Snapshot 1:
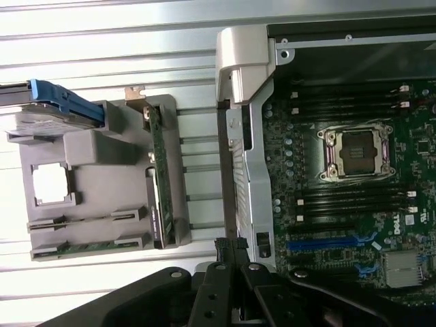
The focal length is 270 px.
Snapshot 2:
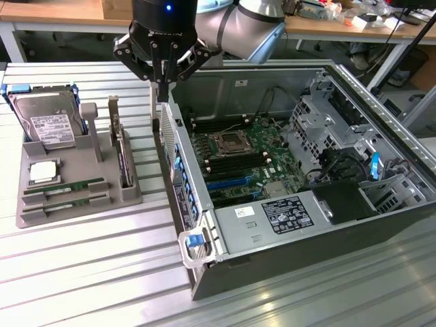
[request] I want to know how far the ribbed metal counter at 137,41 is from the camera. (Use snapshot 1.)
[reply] About 14.6 inches.
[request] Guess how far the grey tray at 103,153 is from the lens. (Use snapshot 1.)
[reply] About 9.6 inches.
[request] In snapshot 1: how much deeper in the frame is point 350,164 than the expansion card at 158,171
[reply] About 2.4 inches.
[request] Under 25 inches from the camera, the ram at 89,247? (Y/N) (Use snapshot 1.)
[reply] Y.
